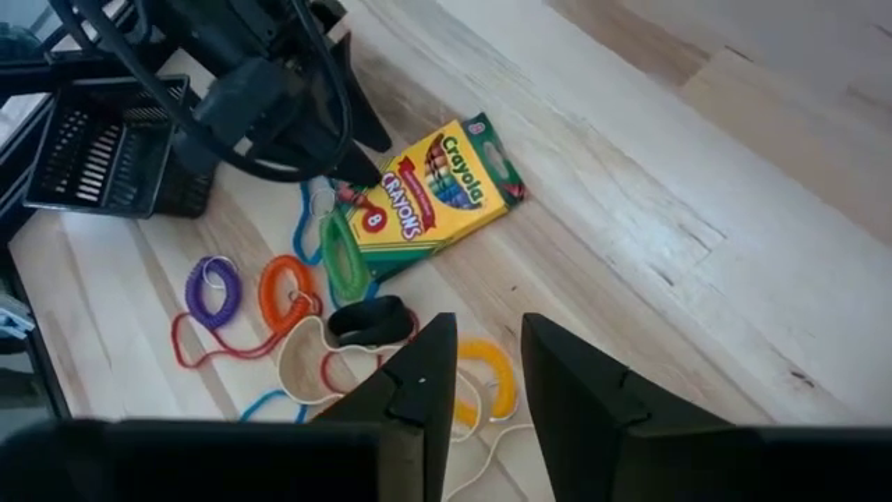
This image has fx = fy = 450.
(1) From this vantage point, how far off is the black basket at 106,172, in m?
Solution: 0.416m
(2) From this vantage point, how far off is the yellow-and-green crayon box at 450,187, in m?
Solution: 0.285m
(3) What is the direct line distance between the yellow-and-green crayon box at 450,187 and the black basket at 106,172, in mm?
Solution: 346mm
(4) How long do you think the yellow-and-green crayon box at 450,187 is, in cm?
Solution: 11.0cm
